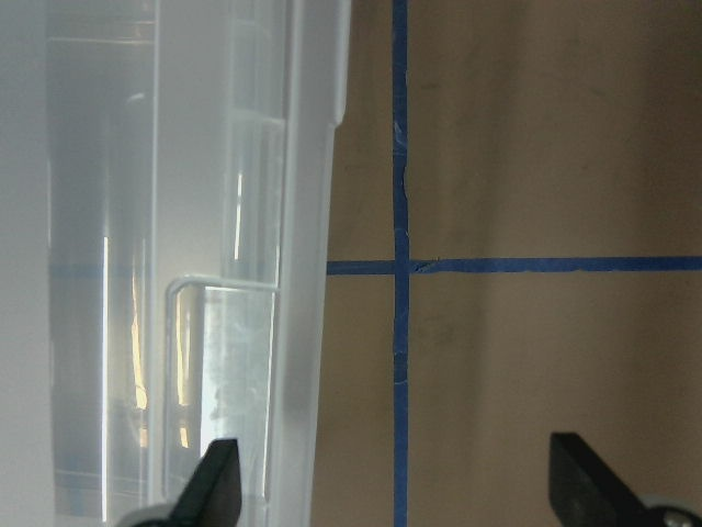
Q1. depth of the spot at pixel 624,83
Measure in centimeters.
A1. Approximately 33.3 centimeters.

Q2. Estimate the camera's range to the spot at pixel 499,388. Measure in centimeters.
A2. Approximately 36.6 centimeters.

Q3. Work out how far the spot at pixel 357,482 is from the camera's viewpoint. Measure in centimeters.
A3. Approximately 38.0 centimeters.

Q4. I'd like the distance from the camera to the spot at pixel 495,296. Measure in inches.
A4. Approximately 14.0 inches.

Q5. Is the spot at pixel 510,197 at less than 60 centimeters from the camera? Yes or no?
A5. Yes.

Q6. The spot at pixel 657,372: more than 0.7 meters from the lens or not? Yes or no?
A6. No.

